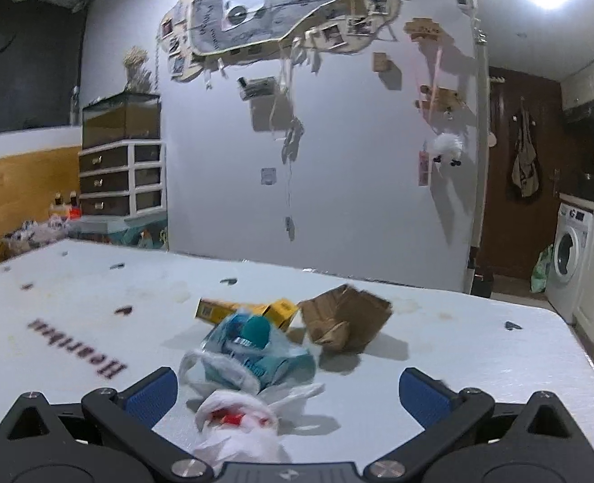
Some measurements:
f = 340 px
### Is it the case that the teal plastic wrapper at pixel x=253, y=351 lies farther from the camera than the washing machine at pixel x=568, y=252? Answer yes or no.
No.

### Is it the case that the crumpled white tissue wad at pixel x=239, y=432 lies farther from the camera than the white table at pixel x=469, y=369? Answer yes or no.
No.

### Is it the case that point x=138, y=91 lies farther from the camera than point x=294, y=471? Answer yes or no.
Yes.

### Is it the case that point x=82, y=176 lies farther from the camera than point x=186, y=323? Answer yes or no.
Yes.

### Tell me the distance between the teal plastic wrapper at pixel x=253, y=351 and point x=427, y=234. Answer in mm. Spell it out.
Eight hundred fifty millimetres.

### What's the distance between the crumpled white tissue wad at pixel x=239, y=432 and the washing machine at pixel x=568, y=252? Answer in mm. Spell it out.
Two thousand seven hundred twenty-six millimetres.

